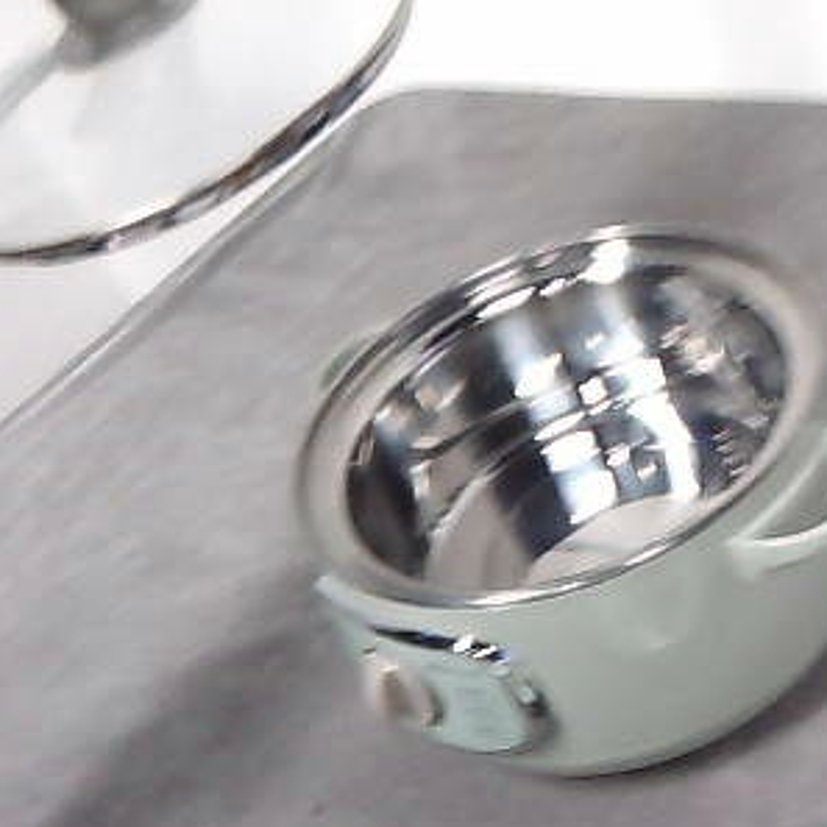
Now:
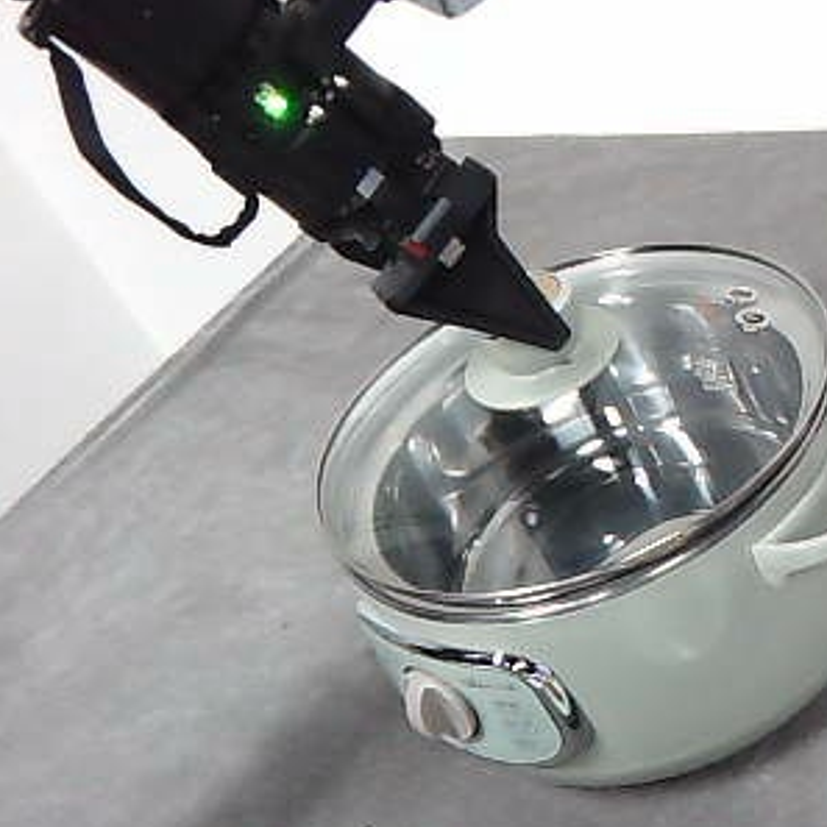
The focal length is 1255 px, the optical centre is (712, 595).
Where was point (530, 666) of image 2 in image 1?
[496, 653]
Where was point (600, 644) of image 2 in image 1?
[568, 632]
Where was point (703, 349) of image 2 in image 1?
[684, 330]
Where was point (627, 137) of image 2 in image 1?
[618, 101]
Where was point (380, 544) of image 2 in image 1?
[348, 517]
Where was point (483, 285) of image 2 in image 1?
moved
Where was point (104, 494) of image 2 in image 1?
[62, 444]
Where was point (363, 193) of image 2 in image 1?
moved
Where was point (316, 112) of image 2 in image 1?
moved
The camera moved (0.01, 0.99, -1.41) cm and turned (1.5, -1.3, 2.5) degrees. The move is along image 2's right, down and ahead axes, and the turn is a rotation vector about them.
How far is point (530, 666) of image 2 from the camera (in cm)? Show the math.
Match in image 1: (496, 653)
Lens distortion: small
Without the rotation = (496, 653) rotated by (-1.5, 1.3, -2.5) degrees = (528, 694)
Disparity in y = 694 − 666 = 28 px
Pixels from centre = 694 − 595 = 99 px
Depth = (focal length × move down − pixels from centre × move ahead) ÷ disparity = (1255 × 0.99 − 99 × (-1.41)) ÷ 28 = (1242.45 − (-139.59)) ÷ 28 = 1382.04 ÷ 28 = 49.4 cm
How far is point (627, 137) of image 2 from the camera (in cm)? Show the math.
Match in image 1: (618, 101)
Lens distortion: small
Without the rotation = (618, 101) rotated by (-1.5, 1.3, -2.5) degrees = (627, 143)
Disparity in y = 143 − 137 = 6 px, too small to triangulate
Estimated depth ≈ 104.1 cm
